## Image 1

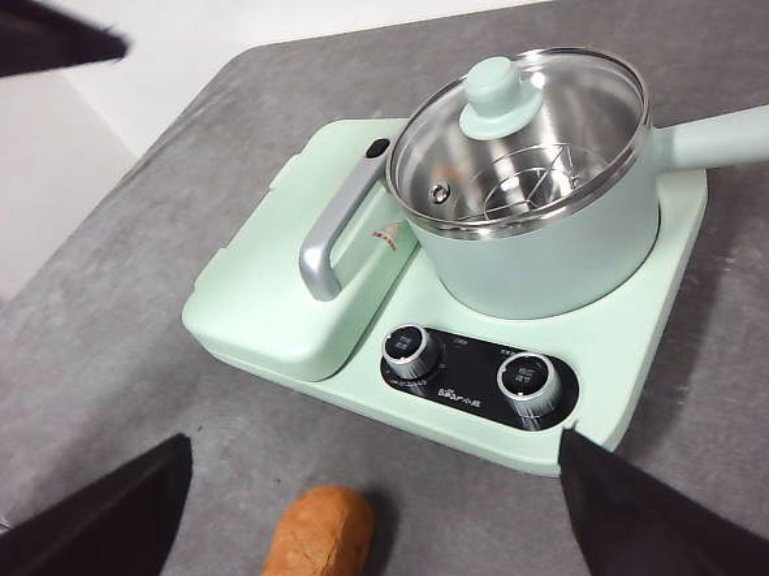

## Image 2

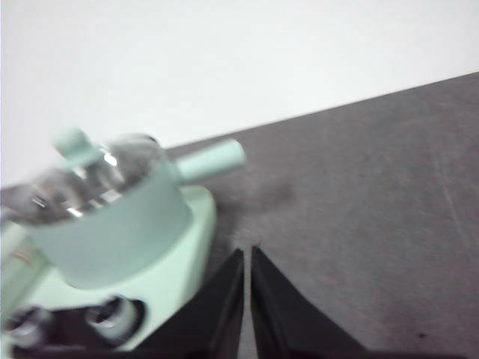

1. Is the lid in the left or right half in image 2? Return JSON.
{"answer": "left"}
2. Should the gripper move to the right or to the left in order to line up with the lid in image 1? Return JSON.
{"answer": "right"}
